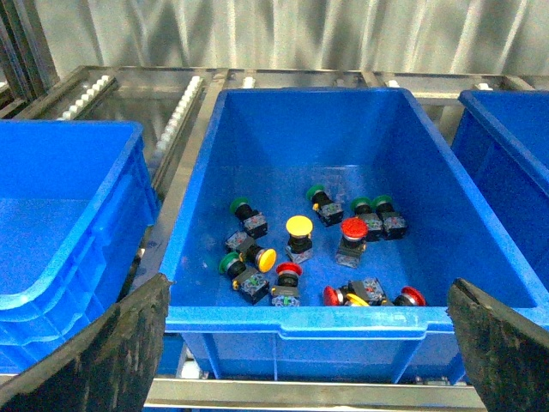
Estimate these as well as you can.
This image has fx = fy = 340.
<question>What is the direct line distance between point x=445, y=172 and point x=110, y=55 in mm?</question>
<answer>1021</answer>
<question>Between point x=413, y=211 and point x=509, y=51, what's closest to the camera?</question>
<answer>point x=413, y=211</answer>
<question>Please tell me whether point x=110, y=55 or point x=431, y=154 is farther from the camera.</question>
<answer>point x=110, y=55</answer>
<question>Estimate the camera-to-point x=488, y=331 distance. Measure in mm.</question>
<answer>83</answer>
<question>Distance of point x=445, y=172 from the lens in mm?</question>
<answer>470</answer>
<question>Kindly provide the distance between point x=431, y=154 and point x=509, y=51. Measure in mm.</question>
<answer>785</answer>
